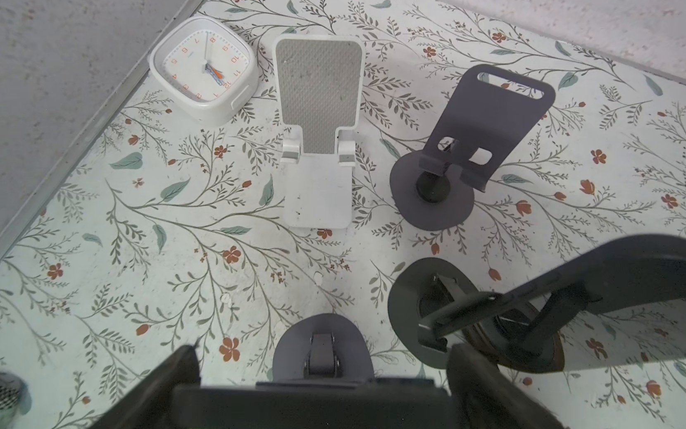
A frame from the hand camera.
Between the surface at (601, 151) and the empty grey stand @ (482, 127), the one that lies farther from the camera is the surface at (601, 151).
Out of the white stand @ (318, 97) and the surface at (96, 172), closest to the camera is the white stand @ (318, 97).
Looking through the camera, the surface at (245, 164) is about 28.4 cm away.
From the viewpoint of this photo, the surface at (145, 3) is 34.8 cm away.
Relative to the camera, the white clock @ (204, 67) sits at a depth of 27.4 cm.
Seen from the camera, the surface at (341, 189) lies further off than the surface at (273, 370) by about 4.1 cm.
Seen from the camera, the surface at (418, 186) lies at a depth of 27.9 cm.
The distance separating the surface at (245, 164) and the white stand @ (318, 97) is roughly 11.8 cm.
